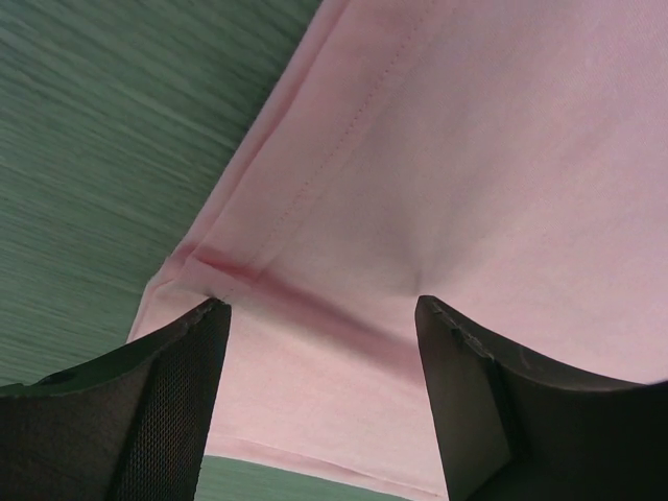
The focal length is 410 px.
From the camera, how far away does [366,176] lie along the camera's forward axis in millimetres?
129

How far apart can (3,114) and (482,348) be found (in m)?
0.14

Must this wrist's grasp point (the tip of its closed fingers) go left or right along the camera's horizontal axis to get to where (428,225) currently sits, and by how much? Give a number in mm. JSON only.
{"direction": "right", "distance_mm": 35}

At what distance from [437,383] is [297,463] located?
128 mm

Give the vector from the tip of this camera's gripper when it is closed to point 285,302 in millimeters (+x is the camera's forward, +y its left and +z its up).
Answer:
(2, 15, 0)

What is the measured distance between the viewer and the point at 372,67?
11.1cm

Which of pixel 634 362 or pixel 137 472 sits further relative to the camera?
pixel 634 362

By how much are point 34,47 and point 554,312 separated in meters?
0.20

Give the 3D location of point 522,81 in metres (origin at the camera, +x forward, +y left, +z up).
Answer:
(0.118, -0.054, 0.050)

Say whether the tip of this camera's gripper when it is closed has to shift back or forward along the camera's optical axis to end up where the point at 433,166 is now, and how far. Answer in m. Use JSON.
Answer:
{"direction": "back", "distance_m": 0.020}

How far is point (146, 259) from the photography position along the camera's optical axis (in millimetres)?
138

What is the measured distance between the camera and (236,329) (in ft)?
0.51

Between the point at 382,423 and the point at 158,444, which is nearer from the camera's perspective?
the point at 158,444

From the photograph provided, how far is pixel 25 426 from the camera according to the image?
0.05 metres

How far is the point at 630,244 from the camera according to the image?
0.16 m

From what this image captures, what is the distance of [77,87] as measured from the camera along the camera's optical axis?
10.6cm

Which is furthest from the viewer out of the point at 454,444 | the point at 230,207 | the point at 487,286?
the point at 487,286

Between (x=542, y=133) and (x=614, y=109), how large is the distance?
2.3cm

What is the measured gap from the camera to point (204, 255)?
13.8 cm

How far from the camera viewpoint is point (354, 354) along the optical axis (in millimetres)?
168

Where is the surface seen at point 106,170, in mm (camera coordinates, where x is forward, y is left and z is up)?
(119, 67, 24)

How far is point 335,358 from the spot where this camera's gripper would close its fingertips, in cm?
3.2

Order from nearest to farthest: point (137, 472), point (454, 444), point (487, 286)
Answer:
1. point (137, 472)
2. point (454, 444)
3. point (487, 286)

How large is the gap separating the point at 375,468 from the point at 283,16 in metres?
0.22

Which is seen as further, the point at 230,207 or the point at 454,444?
the point at 230,207

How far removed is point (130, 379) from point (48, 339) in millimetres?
107

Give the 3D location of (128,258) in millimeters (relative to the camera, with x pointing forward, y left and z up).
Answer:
(137, 69, -2)
